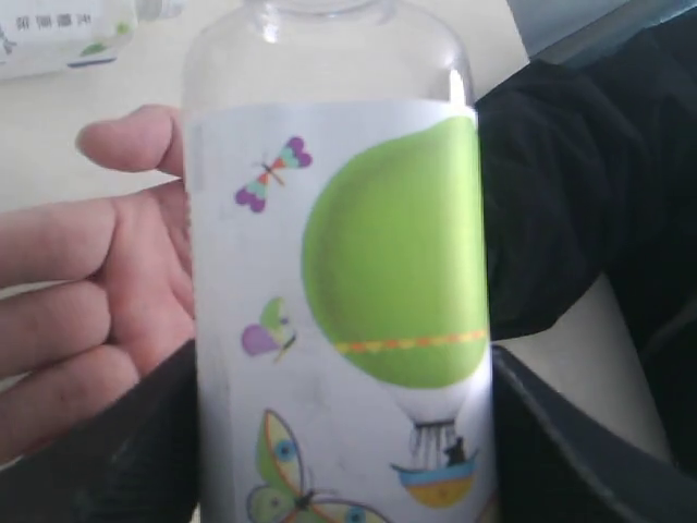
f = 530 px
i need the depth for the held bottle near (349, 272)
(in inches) 3.5 inches
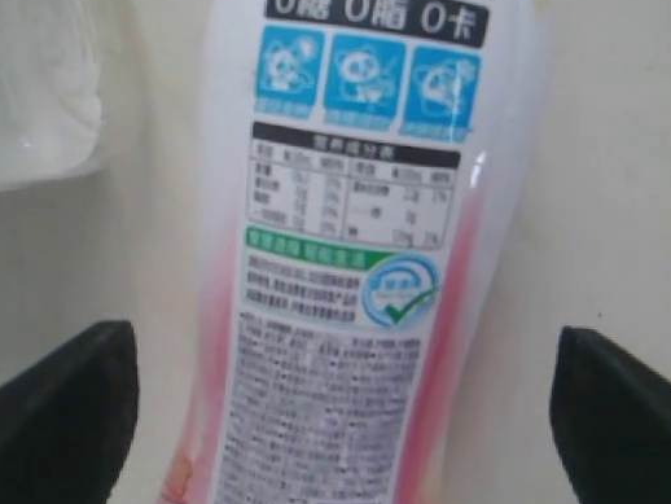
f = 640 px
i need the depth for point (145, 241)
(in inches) 7.1 inches
